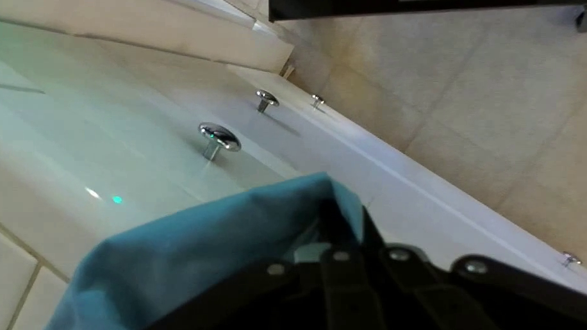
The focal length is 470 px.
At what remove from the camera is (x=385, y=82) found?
1171 millimetres

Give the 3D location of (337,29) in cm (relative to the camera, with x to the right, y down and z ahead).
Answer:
(10.6, -33.3, 117.9)

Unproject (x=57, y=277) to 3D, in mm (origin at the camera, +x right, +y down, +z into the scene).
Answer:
(-101, 48, 194)

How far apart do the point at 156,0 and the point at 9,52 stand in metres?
0.270

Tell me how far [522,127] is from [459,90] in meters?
0.158

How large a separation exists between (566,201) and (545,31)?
0.375m

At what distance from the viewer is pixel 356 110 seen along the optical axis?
1201 millimetres

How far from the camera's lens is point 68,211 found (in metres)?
0.189

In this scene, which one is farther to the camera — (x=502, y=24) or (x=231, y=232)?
(x=502, y=24)

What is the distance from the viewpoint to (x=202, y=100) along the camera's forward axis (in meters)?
0.461

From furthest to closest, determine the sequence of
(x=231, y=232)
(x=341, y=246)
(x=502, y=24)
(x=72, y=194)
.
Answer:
(x=502, y=24) → (x=72, y=194) → (x=231, y=232) → (x=341, y=246)

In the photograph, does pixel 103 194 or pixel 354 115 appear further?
pixel 354 115

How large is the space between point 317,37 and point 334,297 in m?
1.146

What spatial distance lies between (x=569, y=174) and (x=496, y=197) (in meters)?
0.152

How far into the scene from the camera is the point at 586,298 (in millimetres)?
112

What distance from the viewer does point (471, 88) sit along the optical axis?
1.117 metres

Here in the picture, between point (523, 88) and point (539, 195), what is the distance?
9.56 inches

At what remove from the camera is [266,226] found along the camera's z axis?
160 millimetres

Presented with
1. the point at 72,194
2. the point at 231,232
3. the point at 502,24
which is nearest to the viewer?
the point at 231,232

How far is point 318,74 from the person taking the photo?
1.210 metres

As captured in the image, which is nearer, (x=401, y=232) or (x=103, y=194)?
(x=103, y=194)

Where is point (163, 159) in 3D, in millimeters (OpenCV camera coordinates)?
(-75, -3, 265)

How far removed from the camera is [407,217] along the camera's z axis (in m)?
0.491
